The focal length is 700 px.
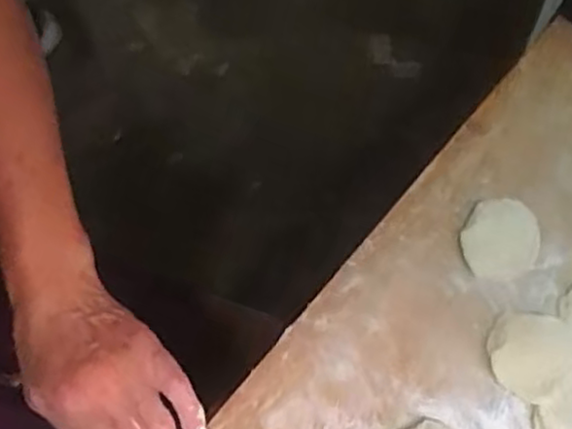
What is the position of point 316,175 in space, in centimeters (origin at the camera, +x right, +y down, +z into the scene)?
(6.3, -8.0, 143.9)

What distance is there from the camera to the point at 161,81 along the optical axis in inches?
61.50

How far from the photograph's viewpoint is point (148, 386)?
0.42 metres

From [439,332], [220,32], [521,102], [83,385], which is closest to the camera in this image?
[83,385]

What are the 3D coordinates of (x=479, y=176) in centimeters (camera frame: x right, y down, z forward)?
(14.6, -2.9, 52.9)

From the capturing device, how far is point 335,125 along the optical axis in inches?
58.11

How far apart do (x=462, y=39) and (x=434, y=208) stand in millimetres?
954

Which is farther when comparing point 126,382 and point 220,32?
point 220,32

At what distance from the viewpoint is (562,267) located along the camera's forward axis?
500mm

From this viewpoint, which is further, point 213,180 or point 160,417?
point 213,180

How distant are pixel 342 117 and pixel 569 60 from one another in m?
0.92

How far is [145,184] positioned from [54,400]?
1.15 metres

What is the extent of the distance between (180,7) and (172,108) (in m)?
0.23

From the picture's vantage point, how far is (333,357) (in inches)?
18.72

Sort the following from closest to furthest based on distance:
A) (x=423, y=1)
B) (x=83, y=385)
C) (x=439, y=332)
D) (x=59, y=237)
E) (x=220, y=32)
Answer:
1. (x=83, y=385)
2. (x=59, y=237)
3. (x=439, y=332)
4. (x=423, y=1)
5. (x=220, y=32)

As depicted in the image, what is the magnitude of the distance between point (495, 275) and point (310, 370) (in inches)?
5.87

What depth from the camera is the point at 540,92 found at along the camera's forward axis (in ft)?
1.82

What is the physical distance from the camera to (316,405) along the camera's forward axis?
0.47 m

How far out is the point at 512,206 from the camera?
512 millimetres

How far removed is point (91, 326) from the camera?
0.43 m

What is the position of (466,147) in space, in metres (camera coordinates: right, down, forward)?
(0.139, -0.052, 0.537)

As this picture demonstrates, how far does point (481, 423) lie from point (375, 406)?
0.07 metres

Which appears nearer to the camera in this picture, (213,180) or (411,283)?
(411,283)
